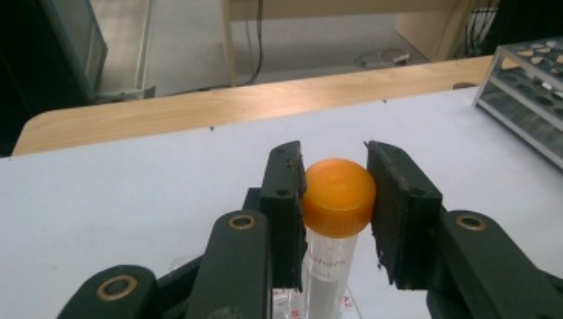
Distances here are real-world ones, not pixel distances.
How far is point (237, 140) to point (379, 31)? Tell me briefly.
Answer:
Around 2179 millimeters.
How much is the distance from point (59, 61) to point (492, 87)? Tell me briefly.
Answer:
About 1317 millimeters apart.
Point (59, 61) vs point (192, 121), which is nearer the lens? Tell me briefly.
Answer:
Looks like point (192, 121).
